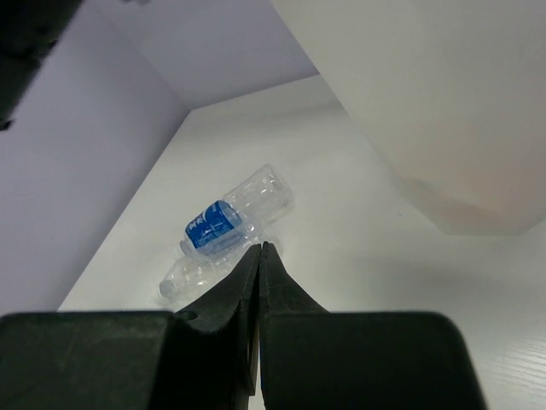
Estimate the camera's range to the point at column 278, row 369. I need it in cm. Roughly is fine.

roughly 3 cm

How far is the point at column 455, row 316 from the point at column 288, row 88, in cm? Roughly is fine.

roughly 58 cm

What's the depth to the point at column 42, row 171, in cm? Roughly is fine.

roughly 72 cm

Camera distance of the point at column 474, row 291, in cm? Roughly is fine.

roughly 30 cm

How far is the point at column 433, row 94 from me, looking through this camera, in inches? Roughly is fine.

roughly 7 in

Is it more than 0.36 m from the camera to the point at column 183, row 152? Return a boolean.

true

